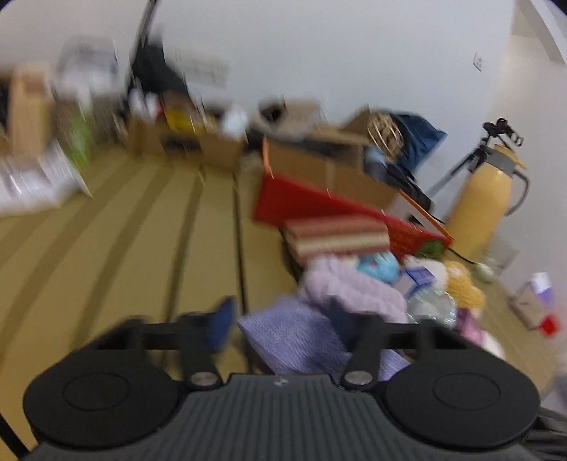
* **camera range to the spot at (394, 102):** 100.7 cm
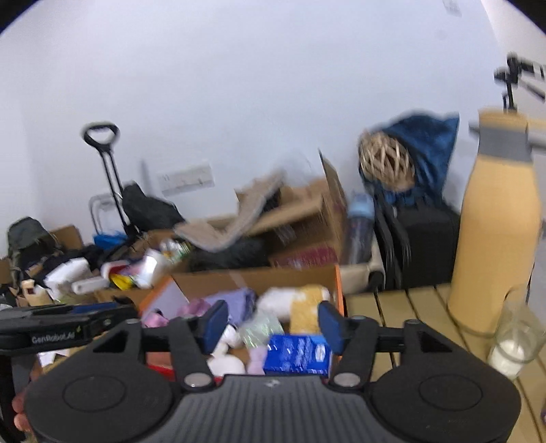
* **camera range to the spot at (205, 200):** 101.7 cm
